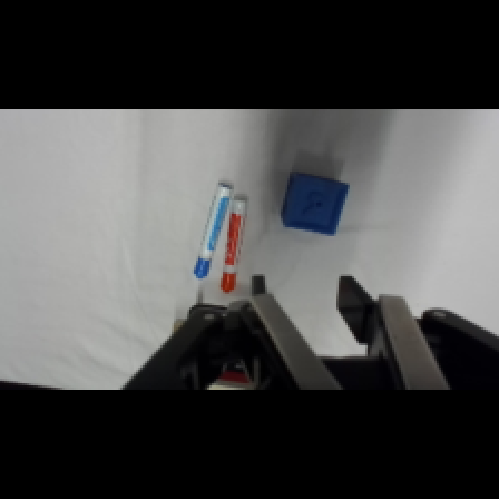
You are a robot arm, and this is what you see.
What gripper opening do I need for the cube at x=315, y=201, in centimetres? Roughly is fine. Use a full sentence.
Edge to edge, the cube at x=315, y=201 spans 6 cm.
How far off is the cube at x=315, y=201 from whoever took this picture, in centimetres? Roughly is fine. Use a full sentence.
The z-distance from the camera to the cube at x=315, y=201 is 27 cm.
